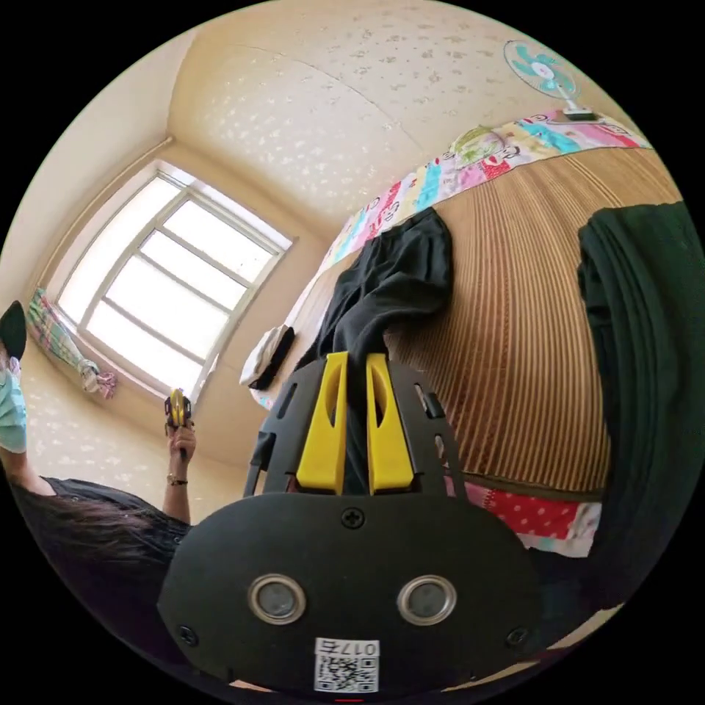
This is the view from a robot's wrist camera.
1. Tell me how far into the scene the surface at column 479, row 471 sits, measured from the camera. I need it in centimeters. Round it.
Close to 19 cm.
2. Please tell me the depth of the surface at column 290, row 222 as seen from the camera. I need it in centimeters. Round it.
170 cm, roughly.
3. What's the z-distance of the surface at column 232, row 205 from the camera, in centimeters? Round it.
The camera is 144 cm from the surface at column 232, row 205.
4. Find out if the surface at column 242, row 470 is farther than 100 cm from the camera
Yes.
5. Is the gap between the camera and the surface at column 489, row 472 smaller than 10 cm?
No.
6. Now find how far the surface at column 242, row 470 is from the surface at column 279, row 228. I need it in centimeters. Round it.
Around 222 cm, point to point.
